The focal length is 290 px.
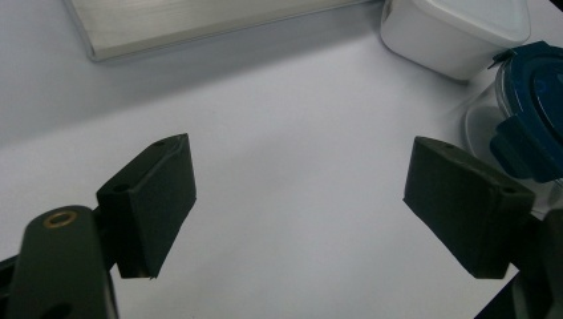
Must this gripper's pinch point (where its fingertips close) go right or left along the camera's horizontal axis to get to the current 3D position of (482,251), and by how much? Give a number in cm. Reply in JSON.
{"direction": "right", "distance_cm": 4.9}

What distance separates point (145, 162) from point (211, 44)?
19.7 cm

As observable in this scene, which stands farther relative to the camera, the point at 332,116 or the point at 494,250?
the point at 332,116

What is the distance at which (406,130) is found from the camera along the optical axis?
0.867 ft

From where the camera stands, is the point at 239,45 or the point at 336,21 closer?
the point at 239,45

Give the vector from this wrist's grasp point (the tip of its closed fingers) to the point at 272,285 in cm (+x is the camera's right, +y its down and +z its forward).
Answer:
(-1.0, 8.2, 7.1)

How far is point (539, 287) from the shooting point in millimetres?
64

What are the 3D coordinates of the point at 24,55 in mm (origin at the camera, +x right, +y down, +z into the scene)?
(-183, -75, 204)

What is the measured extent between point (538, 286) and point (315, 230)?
0.14m

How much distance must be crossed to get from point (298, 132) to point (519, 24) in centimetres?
23.1

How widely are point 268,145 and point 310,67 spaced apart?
96mm

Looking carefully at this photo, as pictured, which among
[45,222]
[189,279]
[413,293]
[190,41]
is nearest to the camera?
[45,222]

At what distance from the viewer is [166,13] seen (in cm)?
23.5

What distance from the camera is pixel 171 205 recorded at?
8.8cm

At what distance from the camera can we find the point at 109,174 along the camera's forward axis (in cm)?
18.4

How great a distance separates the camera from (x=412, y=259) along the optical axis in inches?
8.25

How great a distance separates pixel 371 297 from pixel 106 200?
17.8cm

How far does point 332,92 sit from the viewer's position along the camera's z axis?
262mm

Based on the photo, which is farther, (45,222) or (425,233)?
(425,233)

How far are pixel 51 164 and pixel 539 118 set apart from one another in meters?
0.34

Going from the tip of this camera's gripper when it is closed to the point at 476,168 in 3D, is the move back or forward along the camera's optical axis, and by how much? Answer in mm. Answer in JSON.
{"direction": "back", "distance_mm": 29}

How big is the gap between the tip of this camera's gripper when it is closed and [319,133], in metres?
0.13

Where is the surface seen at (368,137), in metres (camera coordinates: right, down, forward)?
(0.075, -0.019, 0.250)

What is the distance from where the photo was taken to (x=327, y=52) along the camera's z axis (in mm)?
283

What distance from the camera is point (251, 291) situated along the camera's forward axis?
174 mm

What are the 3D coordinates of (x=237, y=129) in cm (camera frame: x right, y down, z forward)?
(-3.4, -2.3, 22.0)

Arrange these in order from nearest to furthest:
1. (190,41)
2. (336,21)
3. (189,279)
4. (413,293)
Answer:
(189,279), (413,293), (190,41), (336,21)
